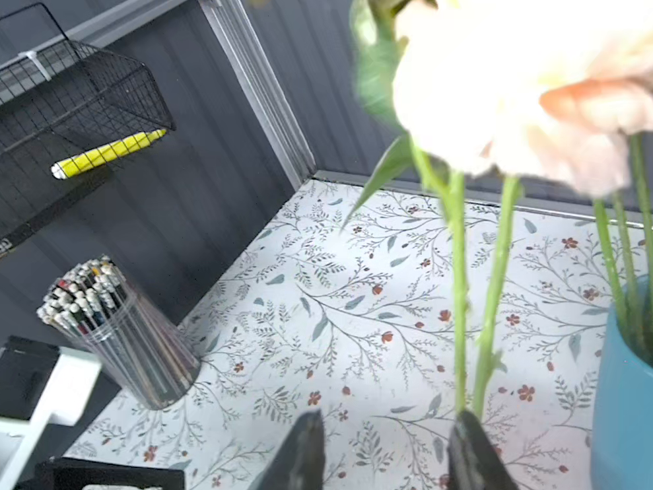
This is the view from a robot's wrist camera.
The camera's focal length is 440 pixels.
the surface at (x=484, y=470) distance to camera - 7.6 cm.
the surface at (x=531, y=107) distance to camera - 7.5 cm.
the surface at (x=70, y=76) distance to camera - 60.7 cm.
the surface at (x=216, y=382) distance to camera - 62.9 cm.
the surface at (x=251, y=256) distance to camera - 78.7 cm.
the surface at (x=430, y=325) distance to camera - 54.2 cm.
